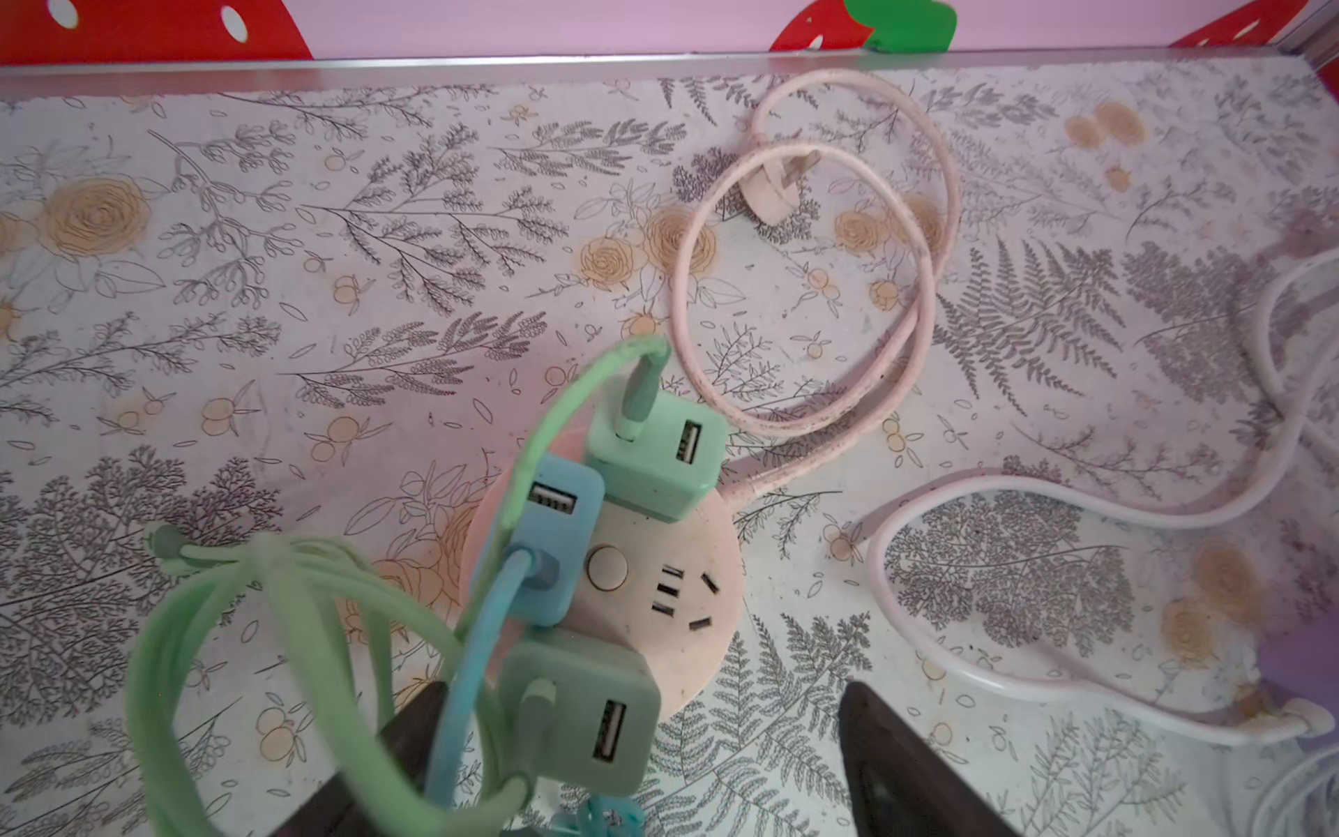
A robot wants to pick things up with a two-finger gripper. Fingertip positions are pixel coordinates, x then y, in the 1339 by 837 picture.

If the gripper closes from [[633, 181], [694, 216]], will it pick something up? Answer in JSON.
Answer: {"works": false, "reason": "finger_hits_object"}

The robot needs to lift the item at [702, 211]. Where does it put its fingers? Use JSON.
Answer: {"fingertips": [[668, 221], [719, 254]]}

